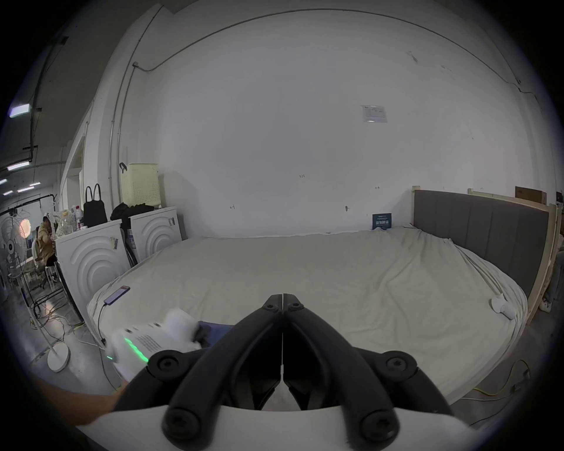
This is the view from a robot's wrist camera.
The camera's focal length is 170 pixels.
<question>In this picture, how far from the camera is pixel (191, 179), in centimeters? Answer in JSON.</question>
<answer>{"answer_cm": 150.2}</answer>
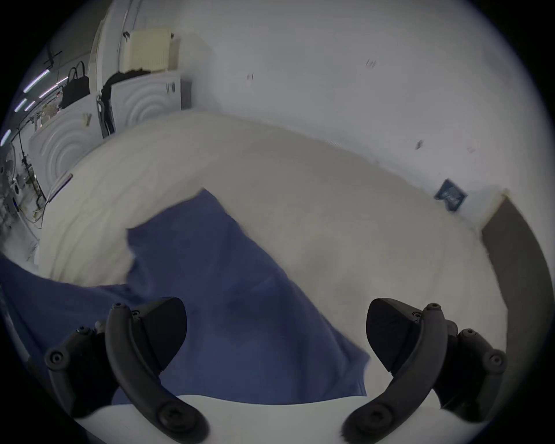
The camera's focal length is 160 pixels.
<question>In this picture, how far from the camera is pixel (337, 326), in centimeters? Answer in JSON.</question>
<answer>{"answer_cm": 16.4}</answer>
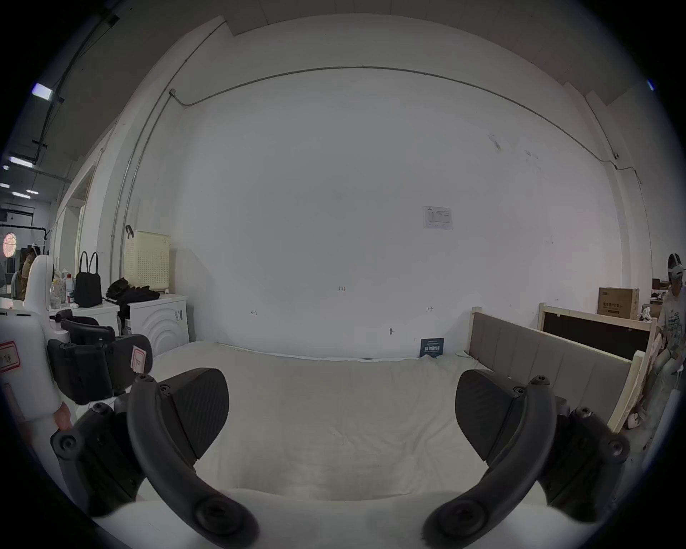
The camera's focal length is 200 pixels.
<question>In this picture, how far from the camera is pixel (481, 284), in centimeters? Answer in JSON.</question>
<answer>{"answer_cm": 129.3}</answer>
